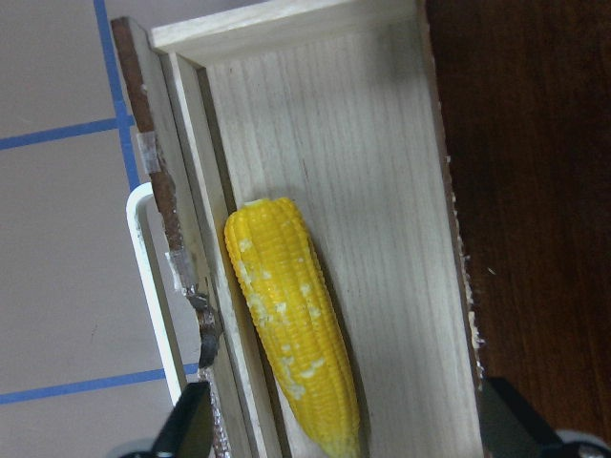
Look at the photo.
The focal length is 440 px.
closer one (the point at [588, 123], the point at [116, 359]) - the point at [588, 123]
more distant: the point at [518, 282] or the point at [83, 260] - the point at [83, 260]
camera proximity the point at [578, 216] vs the point at [126, 236] - the point at [578, 216]
estimated depth of the point at [468, 259] - 0.205 m
line length the point at [126, 236] to the point at [83, 260] - 0.047 m
